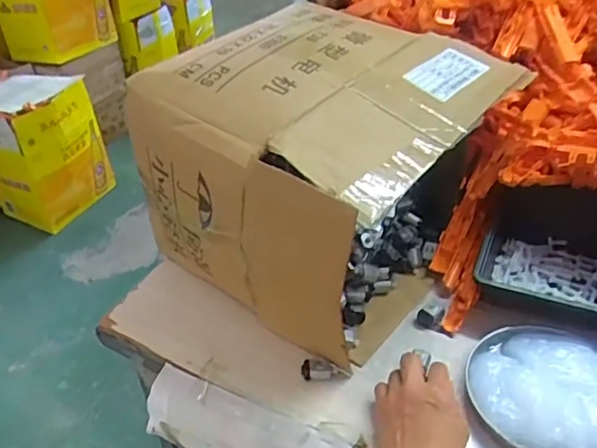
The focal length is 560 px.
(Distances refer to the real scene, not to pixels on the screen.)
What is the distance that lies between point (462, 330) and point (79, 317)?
1248 millimetres

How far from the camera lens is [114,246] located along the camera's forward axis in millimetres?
1721

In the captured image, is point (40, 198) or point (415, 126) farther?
point (40, 198)

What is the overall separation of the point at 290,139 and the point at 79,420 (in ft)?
3.533

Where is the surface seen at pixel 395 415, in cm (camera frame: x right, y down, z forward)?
(7.9, 15.5, 45.4)

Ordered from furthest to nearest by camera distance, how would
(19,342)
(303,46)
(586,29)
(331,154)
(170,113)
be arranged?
(19,342), (586,29), (303,46), (170,113), (331,154)

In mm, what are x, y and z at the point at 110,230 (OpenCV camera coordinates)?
(-604, 21, 1791)

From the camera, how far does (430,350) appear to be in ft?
1.823

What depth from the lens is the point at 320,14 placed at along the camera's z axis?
63.4 cm

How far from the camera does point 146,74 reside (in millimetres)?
539

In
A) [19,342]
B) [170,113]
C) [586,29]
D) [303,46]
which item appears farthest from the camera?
[19,342]

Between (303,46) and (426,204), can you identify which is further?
(426,204)

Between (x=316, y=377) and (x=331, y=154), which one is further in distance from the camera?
(x=316, y=377)

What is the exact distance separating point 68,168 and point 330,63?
1.433 m

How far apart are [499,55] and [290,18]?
23.4cm

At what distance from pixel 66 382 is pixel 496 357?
3.724ft

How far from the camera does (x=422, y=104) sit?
1.737ft

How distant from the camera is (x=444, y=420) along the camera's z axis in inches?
17.08

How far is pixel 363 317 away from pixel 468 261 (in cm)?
14.0

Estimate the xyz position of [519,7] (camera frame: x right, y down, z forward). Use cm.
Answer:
(24.0, -23.5, 62.4)

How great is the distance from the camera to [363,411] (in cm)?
50.0

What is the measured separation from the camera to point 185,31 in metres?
2.586

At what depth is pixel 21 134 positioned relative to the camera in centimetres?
159.9
